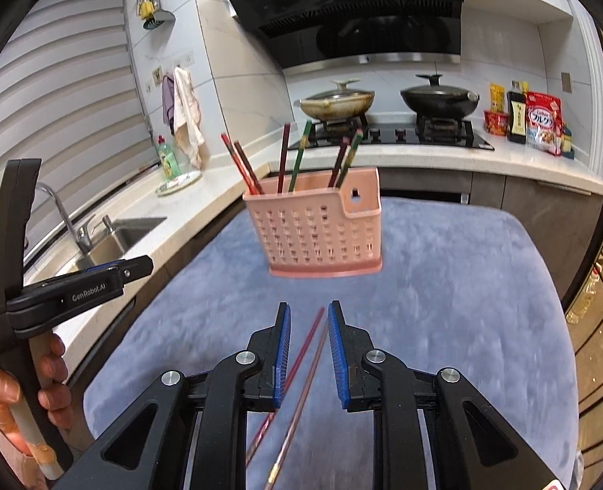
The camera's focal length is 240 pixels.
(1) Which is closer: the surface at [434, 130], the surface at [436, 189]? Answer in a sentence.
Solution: It looks like the surface at [436, 189] is nearer.
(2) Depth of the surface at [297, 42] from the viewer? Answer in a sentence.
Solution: Its depth is about 34.0 in.
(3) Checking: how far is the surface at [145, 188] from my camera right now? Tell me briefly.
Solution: Approximately 37.2 in.
